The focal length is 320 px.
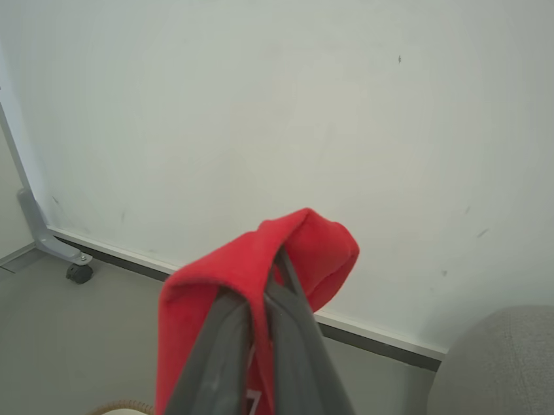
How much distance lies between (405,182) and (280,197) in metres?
0.232

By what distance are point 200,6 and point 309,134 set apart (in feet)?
0.906

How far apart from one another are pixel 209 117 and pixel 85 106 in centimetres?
33.5

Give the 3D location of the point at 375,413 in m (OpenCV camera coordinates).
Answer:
(0.194, 0.402, 0.574)

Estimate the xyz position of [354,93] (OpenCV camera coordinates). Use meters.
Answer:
(0.120, -0.177, 0.507)

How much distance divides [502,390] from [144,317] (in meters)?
0.744

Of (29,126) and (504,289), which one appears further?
(29,126)

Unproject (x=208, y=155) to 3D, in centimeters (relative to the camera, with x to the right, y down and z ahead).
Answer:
(-14.1, -10.5, 65.9)

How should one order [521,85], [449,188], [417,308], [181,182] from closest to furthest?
1. [521,85]
2. [449,188]
3. [417,308]
4. [181,182]

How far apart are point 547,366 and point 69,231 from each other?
1.144 meters

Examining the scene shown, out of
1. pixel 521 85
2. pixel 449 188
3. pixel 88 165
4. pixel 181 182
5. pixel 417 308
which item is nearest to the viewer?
pixel 521 85

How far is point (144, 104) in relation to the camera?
66.9cm

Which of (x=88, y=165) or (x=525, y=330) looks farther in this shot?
(x=88, y=165)

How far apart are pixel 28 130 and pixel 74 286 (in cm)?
44.5

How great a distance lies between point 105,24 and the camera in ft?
2.054

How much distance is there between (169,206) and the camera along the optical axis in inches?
29.87

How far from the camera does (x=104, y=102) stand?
0.706 meters

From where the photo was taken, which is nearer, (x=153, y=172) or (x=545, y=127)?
(x=545, y=127)

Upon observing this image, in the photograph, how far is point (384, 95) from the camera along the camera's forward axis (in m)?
0.493

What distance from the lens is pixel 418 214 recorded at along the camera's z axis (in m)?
0.541

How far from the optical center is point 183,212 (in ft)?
2.452

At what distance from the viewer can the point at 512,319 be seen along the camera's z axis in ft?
1.251

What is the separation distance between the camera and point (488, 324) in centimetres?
40.5
